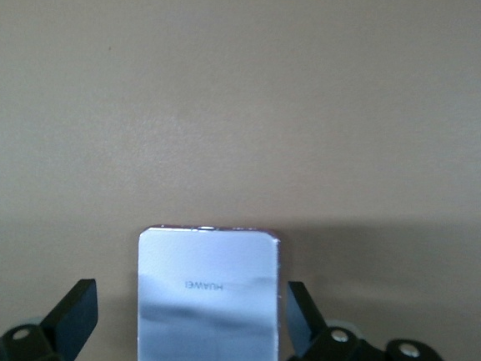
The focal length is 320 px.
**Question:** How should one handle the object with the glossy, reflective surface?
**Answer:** It should be held gently by its side edges to avoid scratching or cracking it.

**Question:** tool tip to the phone at <207, 305>, distance please
Tell me briefly.
**Answer:** My estimate: 1.0 cm.

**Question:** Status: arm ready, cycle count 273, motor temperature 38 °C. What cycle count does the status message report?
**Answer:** The reported cycle count is 273.

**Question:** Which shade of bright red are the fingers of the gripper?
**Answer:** They are black, not red.

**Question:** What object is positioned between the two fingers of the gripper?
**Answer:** A Huawei phone

